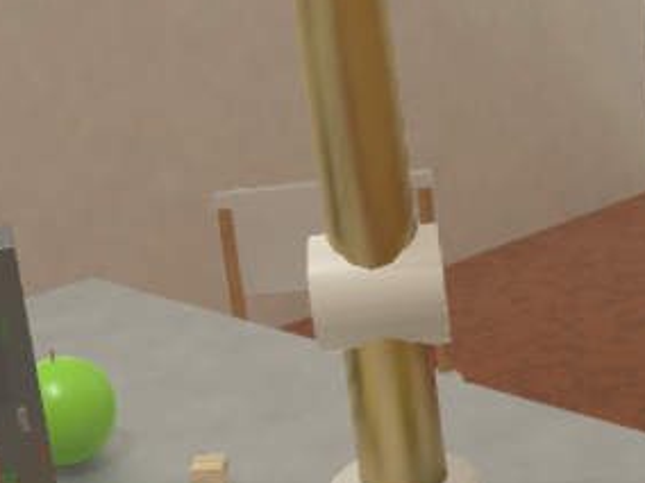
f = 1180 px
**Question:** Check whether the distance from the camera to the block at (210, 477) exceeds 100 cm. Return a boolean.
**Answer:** False

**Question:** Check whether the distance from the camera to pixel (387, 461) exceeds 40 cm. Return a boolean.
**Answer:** True

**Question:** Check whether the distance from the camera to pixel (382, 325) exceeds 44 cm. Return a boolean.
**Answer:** True

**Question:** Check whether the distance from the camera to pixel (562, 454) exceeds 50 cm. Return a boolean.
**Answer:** True

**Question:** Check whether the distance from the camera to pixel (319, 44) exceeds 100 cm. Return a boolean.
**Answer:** False

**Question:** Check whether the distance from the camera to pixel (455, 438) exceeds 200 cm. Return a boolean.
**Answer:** False

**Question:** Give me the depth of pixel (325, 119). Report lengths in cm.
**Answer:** 61.7 cm.

